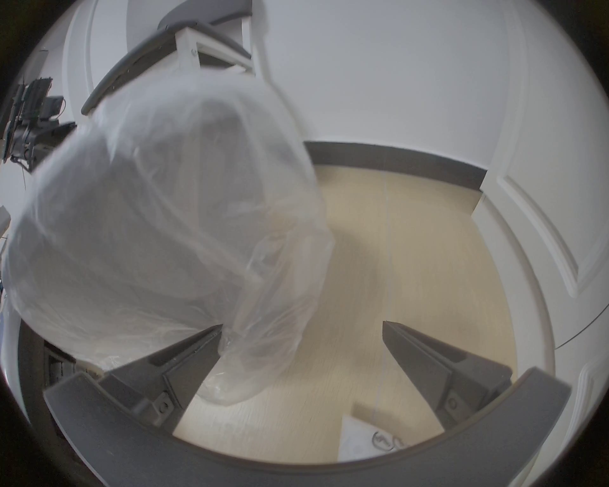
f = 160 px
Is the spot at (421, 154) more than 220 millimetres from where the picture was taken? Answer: yep
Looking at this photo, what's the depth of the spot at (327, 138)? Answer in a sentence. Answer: Looking through the camera, the spot at (327, 138) is about 532 millimetres away.
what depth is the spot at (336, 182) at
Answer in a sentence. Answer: From the lens, the spot at (336, 182) is about 500 millimetres away.
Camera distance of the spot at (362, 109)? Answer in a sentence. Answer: The picture puts the spot at (362, 109) at a depth of 424 millimetres.
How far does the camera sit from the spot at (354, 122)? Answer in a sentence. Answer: Seen from the camera, the spot at (354, 122) lies at a depth of 463 millimetres.
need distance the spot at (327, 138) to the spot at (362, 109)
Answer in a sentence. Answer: distance from the spot at (327, 138) to the spot at (362, 109) is roughly 158 millimetres
